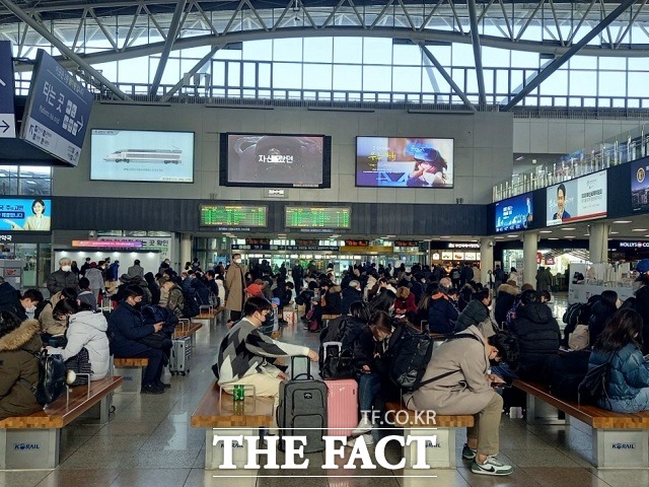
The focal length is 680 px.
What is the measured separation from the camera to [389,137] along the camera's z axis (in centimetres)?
2889

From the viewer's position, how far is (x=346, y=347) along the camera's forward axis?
7.61 metres

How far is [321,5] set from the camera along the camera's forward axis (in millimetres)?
34188

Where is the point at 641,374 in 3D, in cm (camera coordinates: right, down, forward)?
(270, 112, 577)

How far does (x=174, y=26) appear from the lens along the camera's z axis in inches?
1017

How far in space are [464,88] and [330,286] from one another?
23.6 metres

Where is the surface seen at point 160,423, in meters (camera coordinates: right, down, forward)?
(-1.77, 1.94, 7.31)

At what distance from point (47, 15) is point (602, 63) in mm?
29799

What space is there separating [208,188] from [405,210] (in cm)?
841

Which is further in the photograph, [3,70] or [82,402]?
[3,70]

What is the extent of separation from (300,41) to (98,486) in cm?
3393

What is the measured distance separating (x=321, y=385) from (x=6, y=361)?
8.68 ft

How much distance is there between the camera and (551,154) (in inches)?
1356

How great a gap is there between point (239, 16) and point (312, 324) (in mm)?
26184

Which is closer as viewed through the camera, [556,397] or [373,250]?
[556,397]

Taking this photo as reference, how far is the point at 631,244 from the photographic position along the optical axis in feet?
105

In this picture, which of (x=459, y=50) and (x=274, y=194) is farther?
(x=459, y=50)

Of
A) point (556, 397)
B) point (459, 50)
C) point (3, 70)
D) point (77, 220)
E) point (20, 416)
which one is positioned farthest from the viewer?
point (459, 50)

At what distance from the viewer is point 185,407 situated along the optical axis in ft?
26.6

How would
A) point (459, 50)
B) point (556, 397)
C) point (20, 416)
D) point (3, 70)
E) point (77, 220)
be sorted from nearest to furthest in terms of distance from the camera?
point (20, 416) → point (556, 397) → point (3, 70) → point (77, 220) → point (459, 50)

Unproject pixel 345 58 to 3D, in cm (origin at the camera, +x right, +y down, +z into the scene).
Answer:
(112, -998, 3653)

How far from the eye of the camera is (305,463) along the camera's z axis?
5914 millimetres

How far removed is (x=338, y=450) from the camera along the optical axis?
20.5 feet
